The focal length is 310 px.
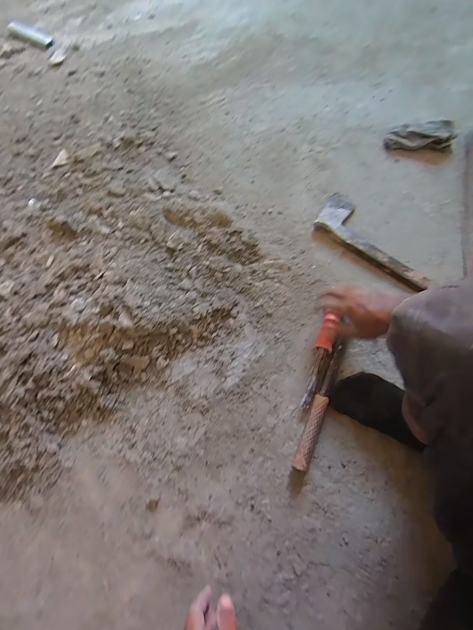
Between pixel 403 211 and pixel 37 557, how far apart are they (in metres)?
0.981

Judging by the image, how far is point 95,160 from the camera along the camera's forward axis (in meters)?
0.739

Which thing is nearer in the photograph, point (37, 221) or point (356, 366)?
point (356, 366)

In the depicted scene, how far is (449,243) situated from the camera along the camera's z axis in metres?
0.693

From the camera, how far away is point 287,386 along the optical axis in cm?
57.8

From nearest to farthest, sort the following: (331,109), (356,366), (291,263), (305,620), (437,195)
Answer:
1. (305,620)
2. (356,366)
3. (291,263)
4. (437,195)
5. (331,109)

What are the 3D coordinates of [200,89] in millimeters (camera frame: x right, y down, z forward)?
(-104, -646, 881)

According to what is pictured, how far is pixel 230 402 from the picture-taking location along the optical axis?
21.98 inches

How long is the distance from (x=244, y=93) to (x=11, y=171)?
2.086 ft

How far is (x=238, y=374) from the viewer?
57.8cm

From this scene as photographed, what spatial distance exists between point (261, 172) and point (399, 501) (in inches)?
29.46

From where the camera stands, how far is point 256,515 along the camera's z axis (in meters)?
0.502

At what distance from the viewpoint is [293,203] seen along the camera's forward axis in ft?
2.423

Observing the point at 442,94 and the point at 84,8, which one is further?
the point at 84,8

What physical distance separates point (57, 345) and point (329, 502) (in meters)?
0.548

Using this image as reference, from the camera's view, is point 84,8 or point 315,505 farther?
point 84,8

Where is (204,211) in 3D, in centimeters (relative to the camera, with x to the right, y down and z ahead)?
(-6.9, -22.6, 66.8)

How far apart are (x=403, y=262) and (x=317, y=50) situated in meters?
0.773

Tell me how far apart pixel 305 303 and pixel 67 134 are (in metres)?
0.747

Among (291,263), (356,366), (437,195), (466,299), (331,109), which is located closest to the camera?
(466,299)

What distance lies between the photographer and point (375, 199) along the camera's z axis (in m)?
0.744

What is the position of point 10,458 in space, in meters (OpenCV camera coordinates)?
(-0.368, 0.234, 0.501)

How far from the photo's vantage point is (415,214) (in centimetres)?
73.4
